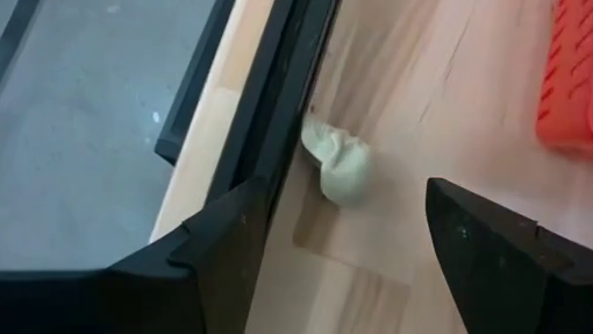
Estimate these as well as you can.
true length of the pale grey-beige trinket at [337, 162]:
2.9 cm.
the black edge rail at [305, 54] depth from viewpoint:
12.8 cm.
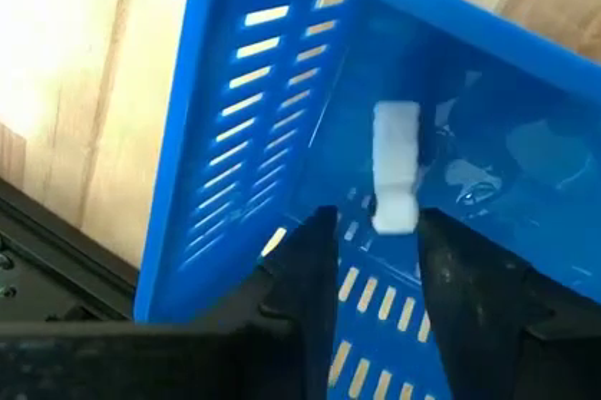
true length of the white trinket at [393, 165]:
3.6 cm.
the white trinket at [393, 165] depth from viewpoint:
12.6 cm.
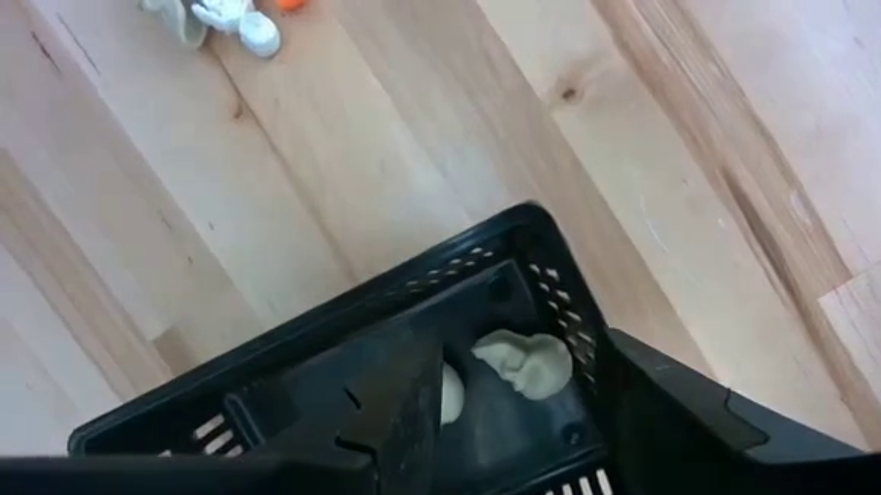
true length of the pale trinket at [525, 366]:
3.0 cm.
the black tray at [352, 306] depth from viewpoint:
13.2 cm.
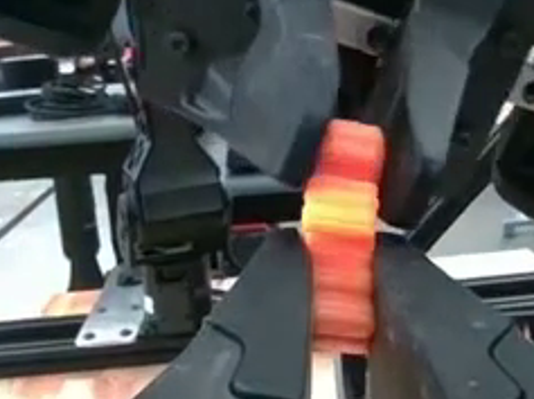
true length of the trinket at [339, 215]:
3.2 cm.
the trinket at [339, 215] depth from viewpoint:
10.1 cm.
